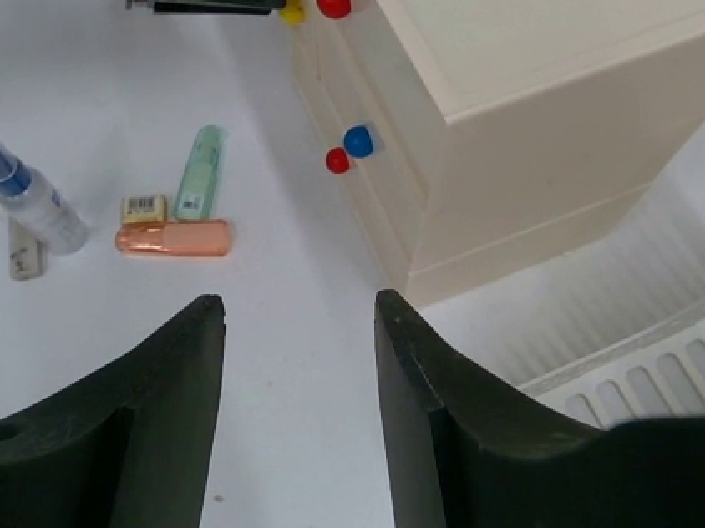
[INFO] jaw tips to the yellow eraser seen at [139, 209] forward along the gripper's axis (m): 0.24
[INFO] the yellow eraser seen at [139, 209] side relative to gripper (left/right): left
